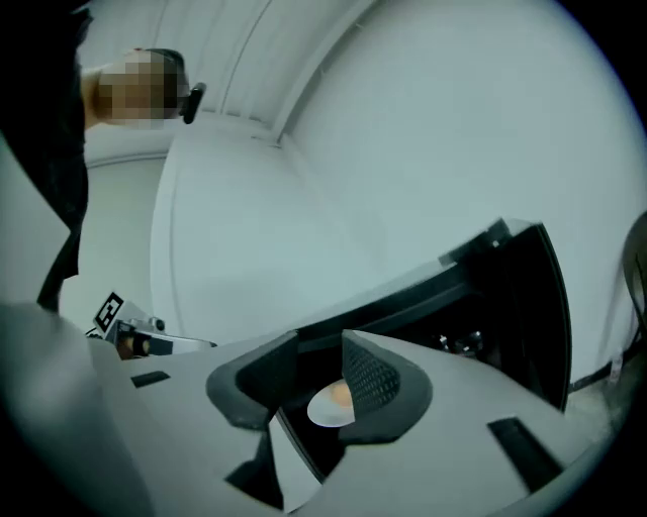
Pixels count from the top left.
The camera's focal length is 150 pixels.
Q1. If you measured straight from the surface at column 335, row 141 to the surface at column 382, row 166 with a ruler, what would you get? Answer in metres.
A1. They're about 0.434 m apart.

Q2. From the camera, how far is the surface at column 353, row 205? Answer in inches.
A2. Looks like 34.8 in.

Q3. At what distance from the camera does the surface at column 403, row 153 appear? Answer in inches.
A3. About 24.0 in from the camera.

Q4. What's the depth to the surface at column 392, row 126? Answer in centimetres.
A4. Depth: 60.5 cm.

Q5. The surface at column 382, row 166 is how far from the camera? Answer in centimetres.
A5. The depth is 70.4 cm.

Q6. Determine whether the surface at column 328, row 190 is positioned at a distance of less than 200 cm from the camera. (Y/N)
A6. Y.

